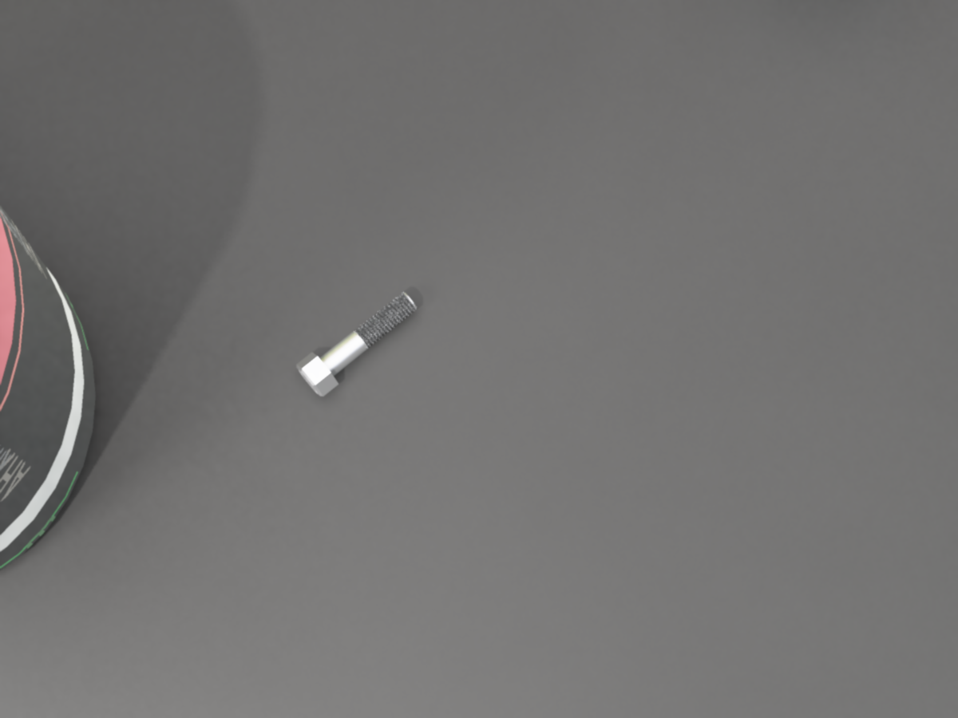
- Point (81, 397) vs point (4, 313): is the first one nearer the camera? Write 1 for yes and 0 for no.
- 0
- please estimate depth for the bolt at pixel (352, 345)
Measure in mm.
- 511mm
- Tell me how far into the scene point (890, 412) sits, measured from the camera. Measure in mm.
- 515mm
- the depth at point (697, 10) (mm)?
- 533mm
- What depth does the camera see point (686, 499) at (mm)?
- 511mm
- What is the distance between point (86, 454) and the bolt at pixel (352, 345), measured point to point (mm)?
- 61mm
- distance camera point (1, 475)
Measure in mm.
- 448mm
